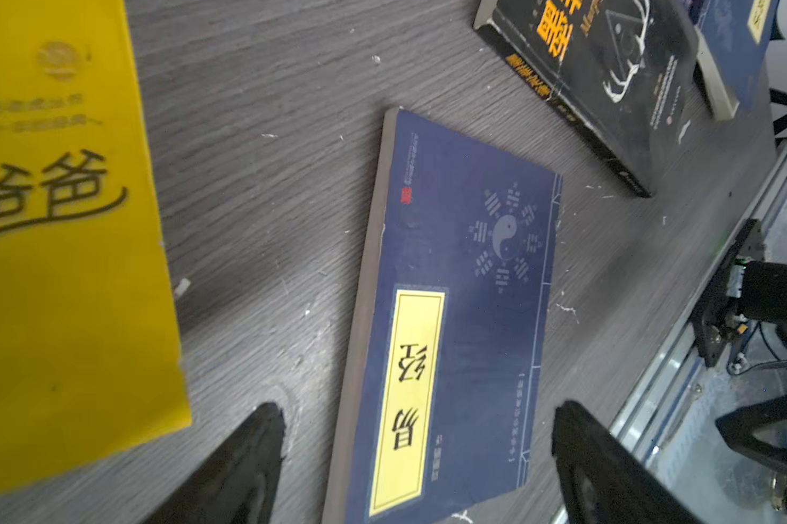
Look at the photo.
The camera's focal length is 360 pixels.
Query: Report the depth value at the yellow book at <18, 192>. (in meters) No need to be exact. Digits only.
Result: 0.09
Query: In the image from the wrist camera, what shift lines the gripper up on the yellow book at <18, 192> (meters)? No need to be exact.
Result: left 0.10, then up 0.05
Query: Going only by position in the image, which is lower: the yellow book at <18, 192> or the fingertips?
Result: the fingertips
